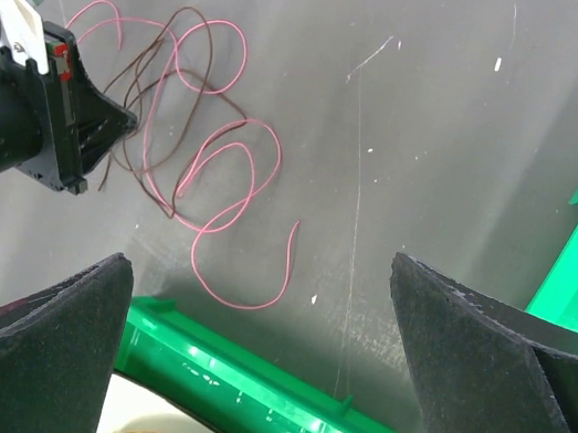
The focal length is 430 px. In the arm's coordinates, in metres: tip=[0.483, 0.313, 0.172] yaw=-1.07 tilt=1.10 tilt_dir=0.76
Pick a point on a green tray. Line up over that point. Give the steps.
Green tray: pixel (292, 411)
Going straight down, the gripper lands at: (363, 270)
Offset right in the picture ≈ -0.027 m
Offset up in the picture ≈ -0.076 m
Picture right, in the arm's axes = (cos(yaw), sin(yaw)) = (cos(-1.07), sin(-1.07)) = (0.480, -0.877)
Picture up, in the arm's axes = (-sin(yaw), cos(yaw)) = (0.877, 0.480)
Move = offset right · picture right + offset up · picture up = -0.027 · (0.480, -0.877) + (-0.076) · (0.877, 0.480) = (-0.080, -0.013) m
Target = tip + move = (0.483, 0.313) + (-0.080, -0.013) = (0.403, 0.300) m
Length of the move = √((-0.080)² + (-0.013)²) = 0.081 m
Lined up before moving (within 0.02 m)? 0.081 ≥ 0.02, so no
